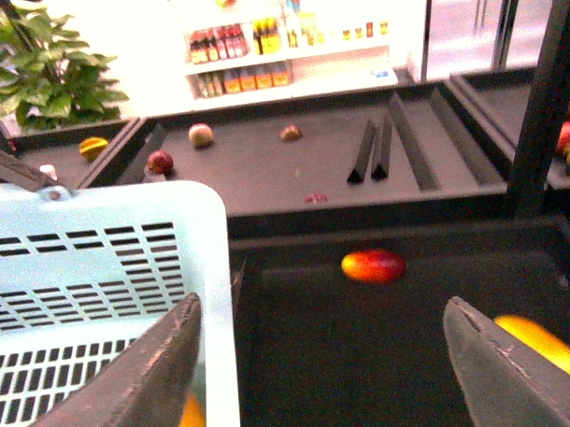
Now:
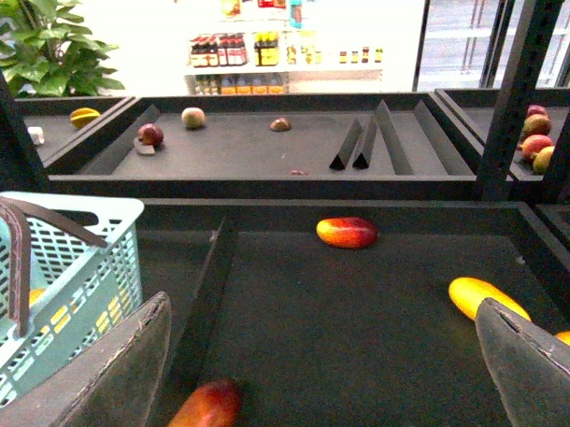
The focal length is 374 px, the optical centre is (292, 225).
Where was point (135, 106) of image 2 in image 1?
[141, 130]
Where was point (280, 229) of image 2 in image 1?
[303, 265]
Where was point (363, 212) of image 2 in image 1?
[389, 241]
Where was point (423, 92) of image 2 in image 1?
[437, 78]
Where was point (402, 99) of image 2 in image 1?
[415, 89]
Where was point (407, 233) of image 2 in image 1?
[437, 258]
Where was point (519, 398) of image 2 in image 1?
on the gripper
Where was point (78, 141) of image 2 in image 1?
[89, 181]
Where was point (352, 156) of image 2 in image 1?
[369, 166]
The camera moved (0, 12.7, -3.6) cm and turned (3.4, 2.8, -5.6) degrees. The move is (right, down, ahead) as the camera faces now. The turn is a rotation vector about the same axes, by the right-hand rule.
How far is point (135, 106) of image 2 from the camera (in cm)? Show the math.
In image 1: (141, 130)
Lens distortion: small
Corrected for the turn = (141, 130) rotated by (-3.4, -2.8, 5.6) degrees = (131, 136)
Shift in y = 136 - 106 = 30 px
Pixels from centre = 136 - 225 = -89 px
Depth = (focal length × move down - pixels from centre × move ahead) / shift = (374 × 12.7 - (-89) × (-3.6)) / 30 = (4749.8 - 320.4) / 30 = 4429.4 / 30 = 147.6 cm
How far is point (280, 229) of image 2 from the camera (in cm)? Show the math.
In image 1: (303, 265)
Lens distortion: small
Corrected for the turn = (303, 265) rotated by (-3.4, -2.8, 5.6) degrees = (280, 288)
Shift in y = 288 - 229 = 59 px
Pixels from centre = 288 - 225 = 63 px
Depth = (focal length × move down - pixels from centre × move ahead) / shift = (374 × 12.7 - 63 × (-3.6)) / 59 = (4749.8 - (-226.8)) / 59 = 4976.6 / 59 = 84.3 cm
